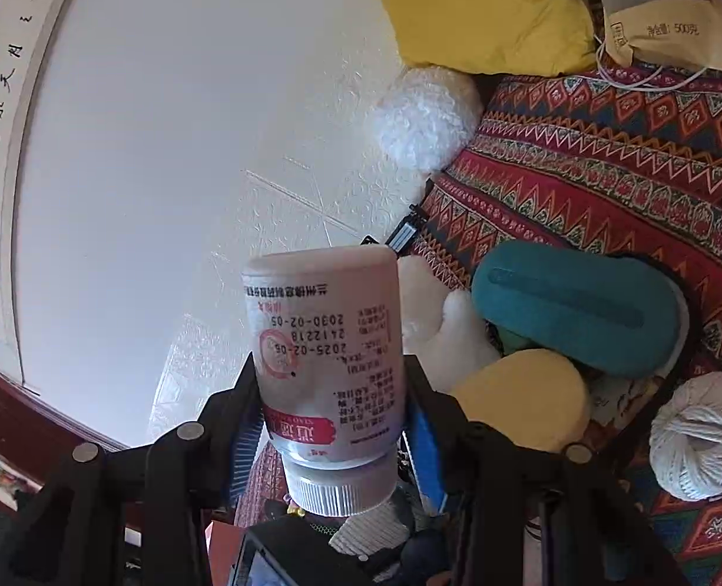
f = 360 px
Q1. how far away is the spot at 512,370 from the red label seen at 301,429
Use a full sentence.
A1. distance from the red label seen at 301,429 to the spot at 512,370 is roughly 15.3 centimeters

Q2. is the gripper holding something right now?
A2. Yes, it is.

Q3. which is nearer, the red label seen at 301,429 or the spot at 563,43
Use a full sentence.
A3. Checking the red label seen at 301,429 against the spot at 563,43, the one with less depth is the red label seen at 301,429.

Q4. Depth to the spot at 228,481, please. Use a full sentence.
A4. The spot at 228,481 appears at a camera distance of 6.9 centimeters.

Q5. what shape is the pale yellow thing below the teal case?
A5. It's a rounded oval.

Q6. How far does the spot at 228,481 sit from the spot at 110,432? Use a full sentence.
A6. The estimated distance from the spot at 228,481 to the spot at 110,432 is 123.4 centimeters.

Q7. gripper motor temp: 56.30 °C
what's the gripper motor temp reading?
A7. The gripper motor temp reads 56.30 °C.

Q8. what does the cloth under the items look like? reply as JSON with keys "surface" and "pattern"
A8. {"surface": "mostly red woven-style cloth", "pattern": "zigzags and diamonds in bands"}

